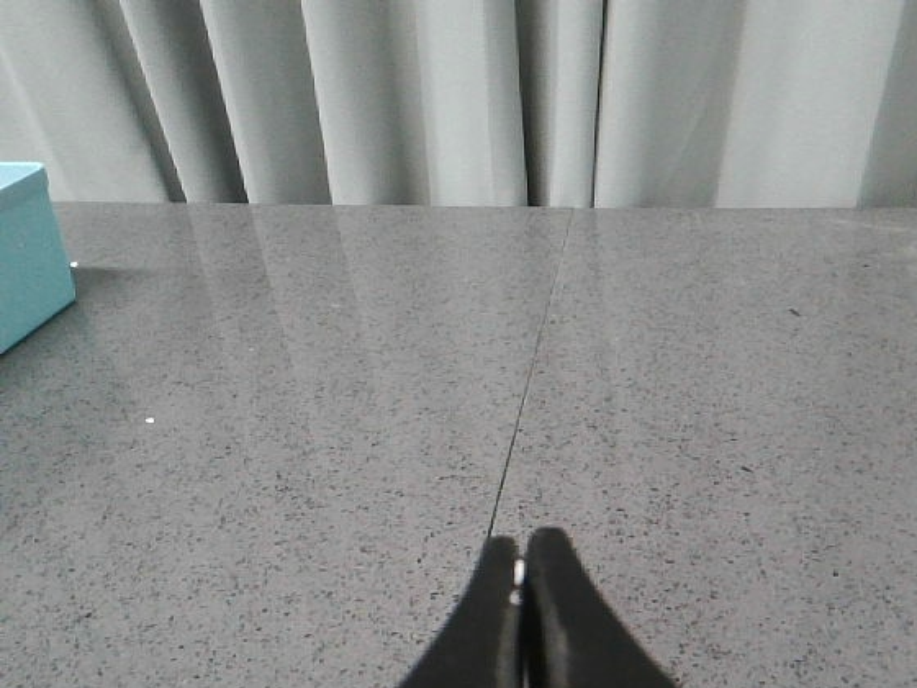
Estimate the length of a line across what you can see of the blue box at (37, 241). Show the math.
Physical size ≈ 11.0 cm
Edge pixels: (37, 164), (37, 326)
Size in the image = 326 − 164 = 162 px
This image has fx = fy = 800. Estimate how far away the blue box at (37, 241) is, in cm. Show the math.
Distance from the camera = focal length × physical size ÷ size in the image = 800 × 11.0 ÷ 162 = 54.3 cm
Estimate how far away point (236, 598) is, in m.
0.354
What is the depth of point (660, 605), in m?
0.340
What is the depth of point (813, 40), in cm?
63.8
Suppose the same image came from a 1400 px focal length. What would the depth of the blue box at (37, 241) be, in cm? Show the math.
Distance from the camera = focal length × physical size ÷ size in the image = 1400 × 11.0 ÷ 162 = 95.1 cm
